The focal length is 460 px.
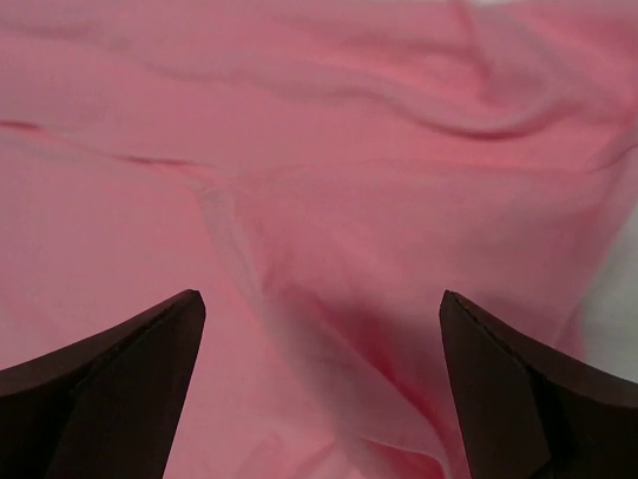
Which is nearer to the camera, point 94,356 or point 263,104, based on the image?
point 94,356

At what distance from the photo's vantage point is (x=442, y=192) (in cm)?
19.9

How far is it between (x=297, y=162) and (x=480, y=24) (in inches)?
3.90

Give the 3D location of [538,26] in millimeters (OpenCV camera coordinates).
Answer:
(86, -84, 177)

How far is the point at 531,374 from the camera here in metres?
0.080

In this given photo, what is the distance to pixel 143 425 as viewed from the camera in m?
0.105

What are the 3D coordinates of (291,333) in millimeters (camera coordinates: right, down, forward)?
(-13, 47, 229)

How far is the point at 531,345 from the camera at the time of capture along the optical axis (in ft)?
0.316

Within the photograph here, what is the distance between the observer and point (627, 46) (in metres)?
0.166

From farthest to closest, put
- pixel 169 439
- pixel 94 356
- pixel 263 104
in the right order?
pixel 263 104, pixel 169 439, pixel 94 356

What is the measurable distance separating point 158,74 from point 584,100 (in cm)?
20.7

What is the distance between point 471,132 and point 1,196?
0.300 m

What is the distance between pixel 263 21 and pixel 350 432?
20.2cm

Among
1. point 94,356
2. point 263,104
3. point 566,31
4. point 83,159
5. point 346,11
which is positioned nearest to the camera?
point 94,356

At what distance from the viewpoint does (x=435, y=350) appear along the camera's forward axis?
206mm

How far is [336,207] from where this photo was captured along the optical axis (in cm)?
21.9

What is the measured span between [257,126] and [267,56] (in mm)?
34

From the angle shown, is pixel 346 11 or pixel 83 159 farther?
pixel 83 159

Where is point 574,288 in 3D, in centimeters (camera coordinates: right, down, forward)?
(10.4, 2.0, 18.1)

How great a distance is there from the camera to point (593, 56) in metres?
0.171

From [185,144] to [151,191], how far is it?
0.115 ft

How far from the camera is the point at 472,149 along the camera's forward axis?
0.630 ft

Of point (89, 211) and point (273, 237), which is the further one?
point (89, 211)
